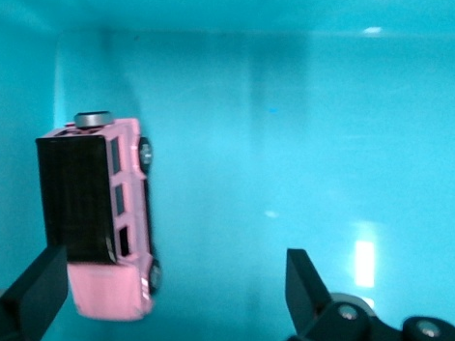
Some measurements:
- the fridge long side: not in the image
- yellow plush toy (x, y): not in this picture
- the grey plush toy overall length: not visible
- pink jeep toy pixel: [100, 215]
